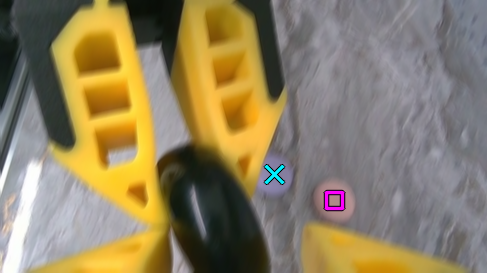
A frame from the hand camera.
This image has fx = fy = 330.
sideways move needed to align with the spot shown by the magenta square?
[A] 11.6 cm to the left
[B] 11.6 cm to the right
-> [B]
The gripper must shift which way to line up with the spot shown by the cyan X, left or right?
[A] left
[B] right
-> [B]
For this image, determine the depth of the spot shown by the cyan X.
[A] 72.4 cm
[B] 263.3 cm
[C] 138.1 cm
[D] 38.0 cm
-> [D]
